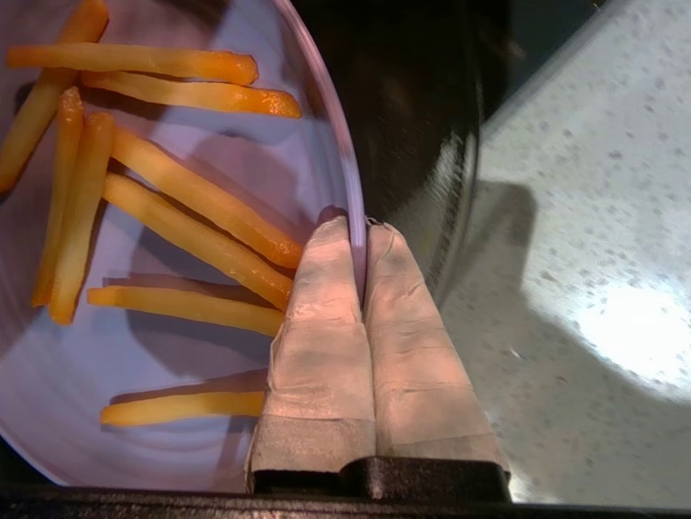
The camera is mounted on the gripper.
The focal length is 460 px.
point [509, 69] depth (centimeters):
18.6
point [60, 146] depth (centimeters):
15.5
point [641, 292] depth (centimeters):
18.1
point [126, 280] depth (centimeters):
16.8
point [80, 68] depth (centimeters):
14.8
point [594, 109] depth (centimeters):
18.0
